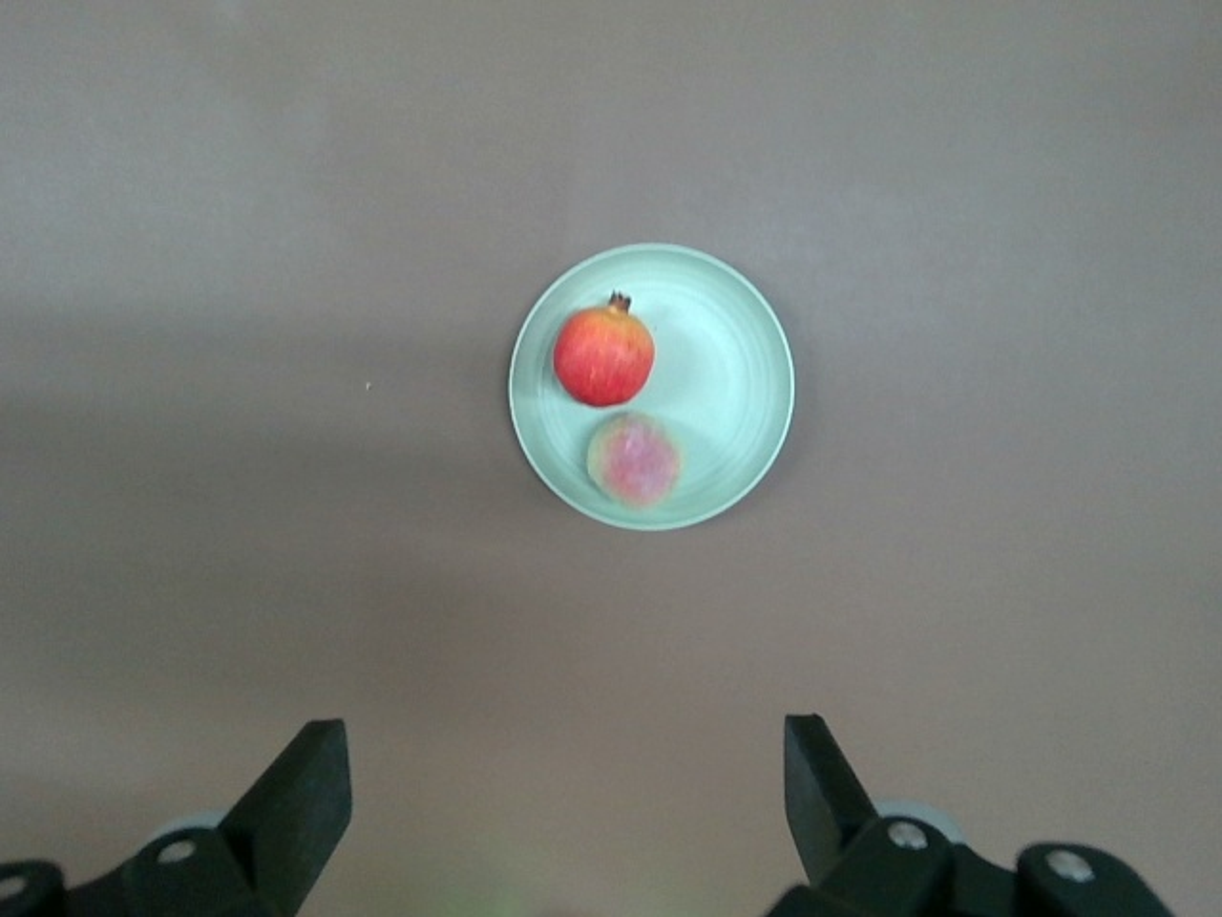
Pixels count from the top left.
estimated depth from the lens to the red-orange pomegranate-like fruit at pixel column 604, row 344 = 54 cm
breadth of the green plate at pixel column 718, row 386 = 23 cm
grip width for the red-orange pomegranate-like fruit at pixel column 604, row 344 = 7 cm
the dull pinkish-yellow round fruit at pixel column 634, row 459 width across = 7 cm
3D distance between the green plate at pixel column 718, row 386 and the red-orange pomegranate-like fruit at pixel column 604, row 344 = 12 cm
